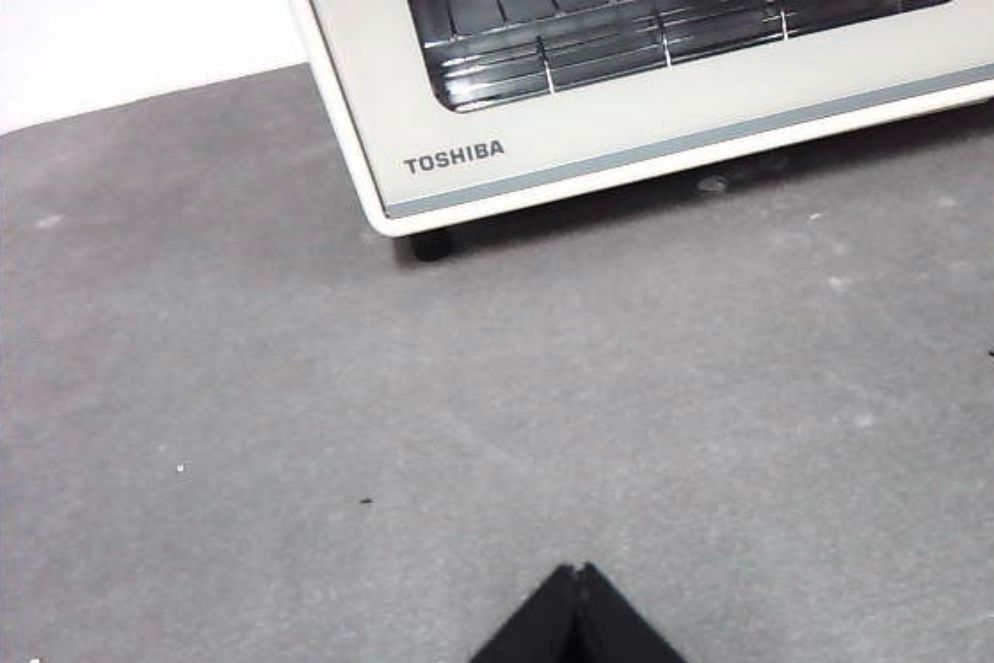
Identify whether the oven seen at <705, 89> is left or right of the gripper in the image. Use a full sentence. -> For alignment with the oven seen at <705, 89>, the direction of travel is right.
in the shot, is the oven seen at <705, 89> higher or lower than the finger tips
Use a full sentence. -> The oven seen at <705, 89> is higher in the shot.
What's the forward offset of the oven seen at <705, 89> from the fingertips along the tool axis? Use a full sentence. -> Looking down the gripper's axis, the fingertips are behind the oven seen at <705, 89> by 27 cm.
